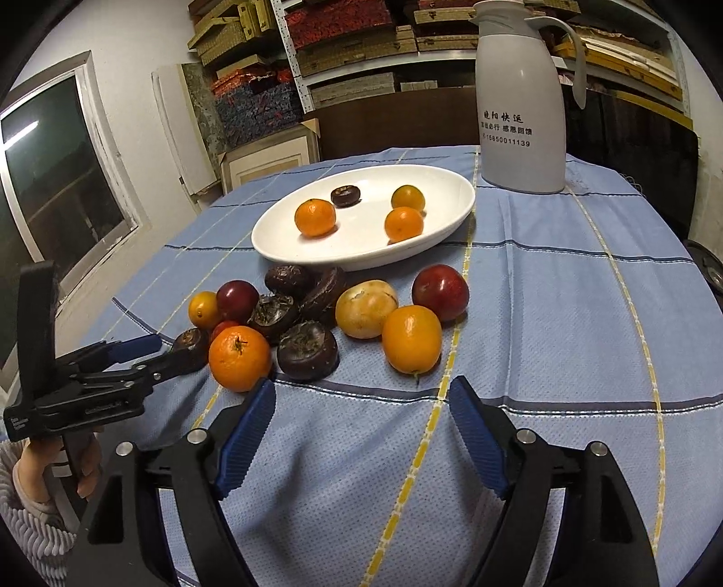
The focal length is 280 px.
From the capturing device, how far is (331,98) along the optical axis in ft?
3.312

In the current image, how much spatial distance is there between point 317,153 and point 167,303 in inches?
41.76

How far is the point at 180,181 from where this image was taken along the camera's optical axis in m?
1.139

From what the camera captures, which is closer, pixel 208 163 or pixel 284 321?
pixel 284 321

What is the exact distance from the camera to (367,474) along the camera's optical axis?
12.4 centimetres

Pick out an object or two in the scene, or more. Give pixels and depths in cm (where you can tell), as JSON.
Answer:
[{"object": "white oval plate", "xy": [280, 244], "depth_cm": 30.6}, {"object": "orange kumquat", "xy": [411, 338], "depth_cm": 15.0}, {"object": "white thermos jug", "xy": [522, 104], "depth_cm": 23.7}, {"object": "mandarin", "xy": [239, 358], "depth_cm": 16.1}, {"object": "dark water chestnut", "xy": [345, 196]}]

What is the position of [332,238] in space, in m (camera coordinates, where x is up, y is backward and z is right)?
(0.075, -0.296, -0.034)

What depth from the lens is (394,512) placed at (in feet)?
0.348

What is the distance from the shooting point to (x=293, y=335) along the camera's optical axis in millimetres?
182

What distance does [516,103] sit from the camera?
0.787 ft

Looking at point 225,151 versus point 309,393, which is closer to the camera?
point 309,393

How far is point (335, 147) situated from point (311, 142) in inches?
4.62

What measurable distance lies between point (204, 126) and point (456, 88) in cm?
133.9

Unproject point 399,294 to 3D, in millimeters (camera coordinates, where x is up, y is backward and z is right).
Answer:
(11, -220, 29)

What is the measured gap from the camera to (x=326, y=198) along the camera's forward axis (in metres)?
0.379

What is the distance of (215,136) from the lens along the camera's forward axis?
1238 millimetres

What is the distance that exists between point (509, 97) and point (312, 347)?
37.0cm

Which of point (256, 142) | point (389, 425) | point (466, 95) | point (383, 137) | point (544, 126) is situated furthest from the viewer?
point (256, 142)
